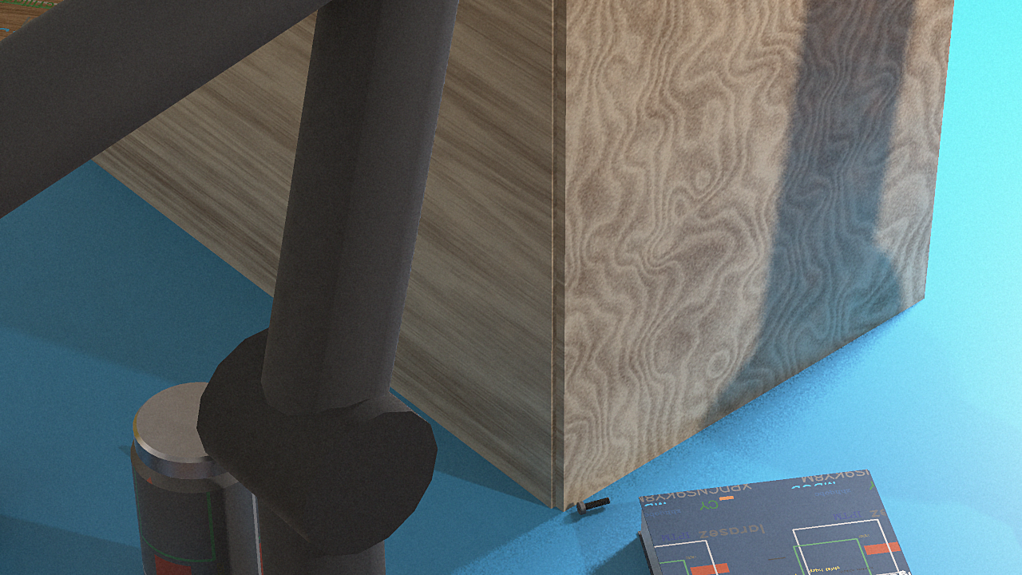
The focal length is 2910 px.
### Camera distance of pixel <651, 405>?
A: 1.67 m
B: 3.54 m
A

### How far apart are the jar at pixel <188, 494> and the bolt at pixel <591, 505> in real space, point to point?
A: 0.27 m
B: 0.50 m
A

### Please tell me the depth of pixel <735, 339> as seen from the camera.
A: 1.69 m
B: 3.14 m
A

